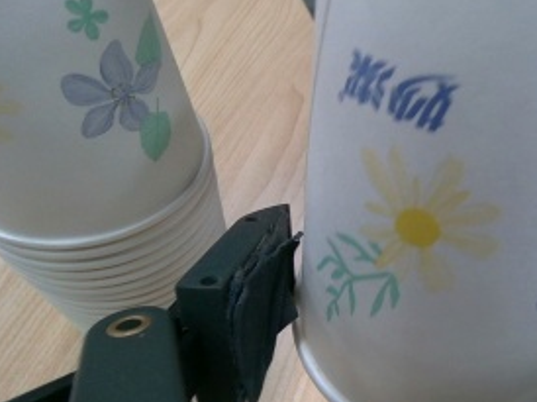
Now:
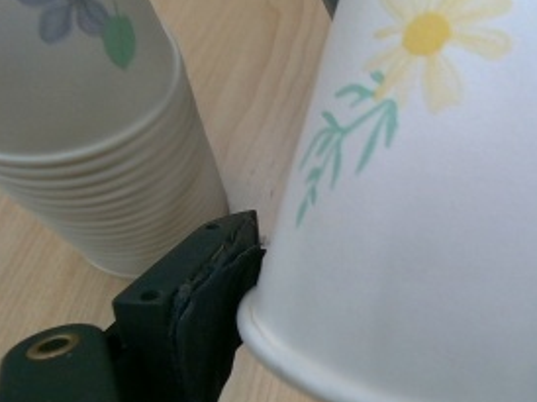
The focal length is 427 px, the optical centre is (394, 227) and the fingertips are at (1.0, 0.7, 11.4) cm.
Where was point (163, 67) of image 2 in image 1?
[193, 159]
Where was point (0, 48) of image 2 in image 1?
[41, 141]
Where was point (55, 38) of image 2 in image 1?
[96, 133]
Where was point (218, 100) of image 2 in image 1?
[237, 177]
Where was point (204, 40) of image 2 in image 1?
[230, 119]
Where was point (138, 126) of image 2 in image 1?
[160, 213]
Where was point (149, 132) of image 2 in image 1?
[170, 219]
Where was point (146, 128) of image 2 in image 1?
[167, 215]
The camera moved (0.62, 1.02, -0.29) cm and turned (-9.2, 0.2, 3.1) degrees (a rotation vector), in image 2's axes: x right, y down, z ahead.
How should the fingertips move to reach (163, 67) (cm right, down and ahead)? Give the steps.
In image 1: (193, 159)
Lens distortion: small
With the camera's turn undone = (193, 159) rotated by (9.2, -0.2, -3.1) degrees = (178, 98)
Disparity in y = 98 - 67 = 31 px
Pixels from centre = 98 - 227 = -129 px
Depth = (focal length * move down - pixels from centre * move ahead) / disparity = (427 * 1.02 - (-129) * (-0.29)) / 31 = (435.54 - 37.41) / 31 = 398.13 / 31 = 12.8 cm
Right of the camera = (x - centre x) * depth / focal length = (163 - 394) * 12.8 / 427 = -6.9 cm
Down from the camera = (y - centre y) * depth / focal length = (67 - 227) * 12.8 / 427 = -4.8 cm
Offset = (right, down, depth) - fingertips = (-6.9, -4.8, 12.8) - (1.0, 0.7, 11.4) = (-7.9, -5.5, 1.4) cm
Between the fingers? no
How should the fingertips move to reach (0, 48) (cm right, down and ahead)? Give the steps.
In image 1: (41, 141)
Lens distortion: small
With the camera's turn undone = (41, 141) rotated by (9.2, -0.2, -3.1) degrees = (17, 87)
Disparity in y = 87 - 48 = 39 px
Pixels from centre = 87 - 227 = -140 px
Depth = (focal length * move down - pixels from centre * move ahead) / disparity = (427 * 1.02 - (-140) * (-0.29)) / 39 = (435.54 - 40.6) / 39 = 394.94 / 39 = 10.1 cm
Right of the camera = (x - centre x) * depth / focal length = (0 - 394) * 10.1 / 427 = -9.3 cm
Down from the camera = (y - centre y) * depth / focal length = (48 - 227) * 10.1 / 427 = -4.2 cm
Offset = (right, down, depth) - fingertips = (-9.3, -4.2, 10.1) - (1.0, 0.7, 11.4) = (-10.3, -4.9, -1.3) cm
Between the fingers? no
